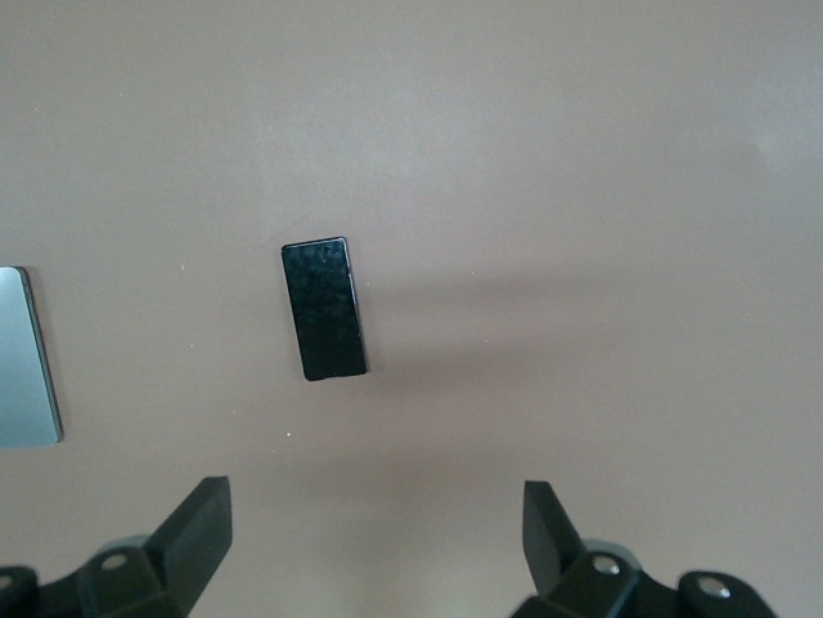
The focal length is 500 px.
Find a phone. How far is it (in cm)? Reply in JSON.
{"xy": [315, 264], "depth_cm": 55.0}
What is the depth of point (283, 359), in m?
0.577
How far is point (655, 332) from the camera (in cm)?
57.7
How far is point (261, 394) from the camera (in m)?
0.584
